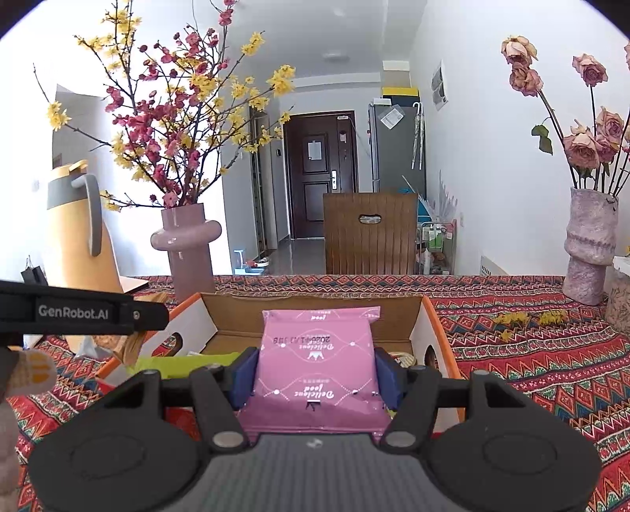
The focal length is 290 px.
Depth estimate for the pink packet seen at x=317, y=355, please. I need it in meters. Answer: 0.133 m
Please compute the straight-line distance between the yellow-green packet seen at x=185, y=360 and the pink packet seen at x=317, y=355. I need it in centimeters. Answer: 17.9 cm
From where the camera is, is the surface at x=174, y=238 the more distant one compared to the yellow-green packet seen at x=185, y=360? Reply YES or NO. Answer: YES
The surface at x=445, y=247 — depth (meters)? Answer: 1.894 m
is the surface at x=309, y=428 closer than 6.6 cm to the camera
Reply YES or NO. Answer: NO
